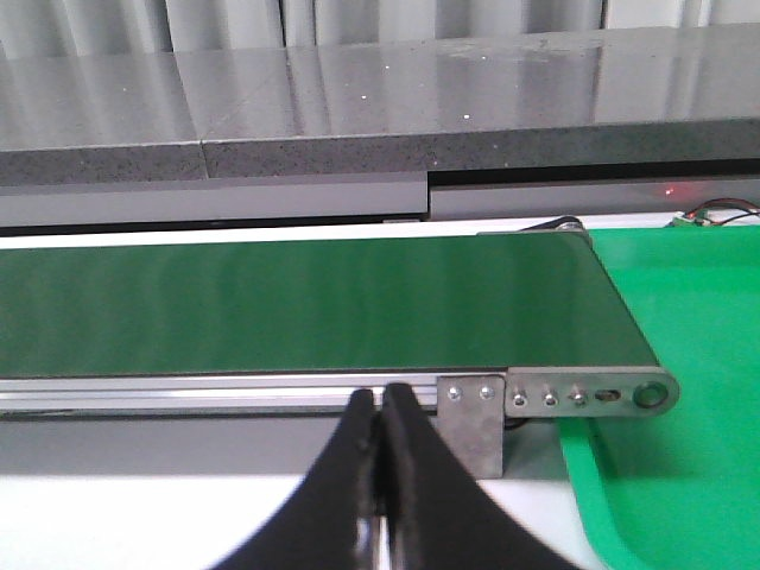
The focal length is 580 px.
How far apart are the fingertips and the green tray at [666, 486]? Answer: 24.9cm
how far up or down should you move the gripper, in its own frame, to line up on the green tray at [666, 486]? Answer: down 13.8cm
